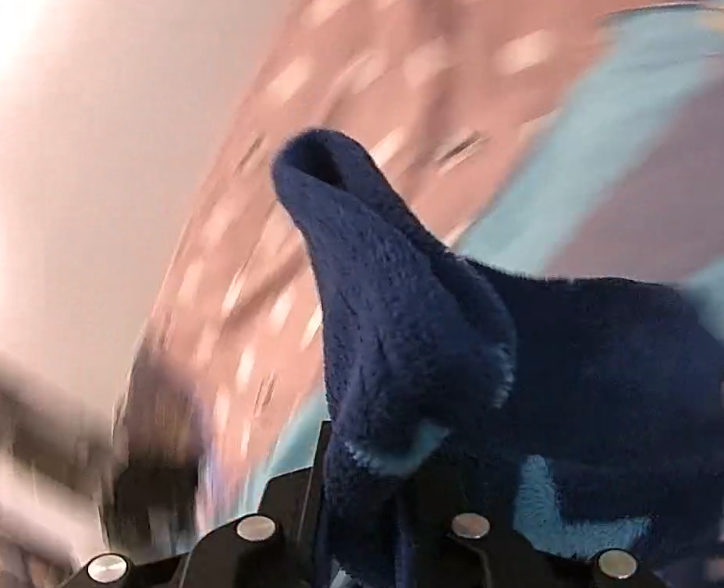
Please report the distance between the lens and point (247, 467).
Roughly 104.2cm from the viewpoint.
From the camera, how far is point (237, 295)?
117.1cm.
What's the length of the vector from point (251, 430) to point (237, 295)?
That's roughly 33.5cm.
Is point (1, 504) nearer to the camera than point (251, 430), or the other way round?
Point (251, 430), it seems.
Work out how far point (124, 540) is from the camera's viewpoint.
The camera is 127.5cm from point (124, 540).
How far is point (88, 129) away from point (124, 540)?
roughly 127.6cm
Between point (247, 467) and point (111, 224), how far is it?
Estimated: 84.3cm.
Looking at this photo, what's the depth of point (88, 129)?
About 118.0cm.
